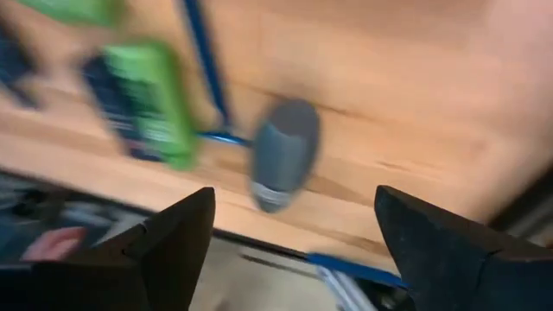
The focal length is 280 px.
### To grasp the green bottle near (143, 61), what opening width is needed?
3.6 cm.

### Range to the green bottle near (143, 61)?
16.2 cm.

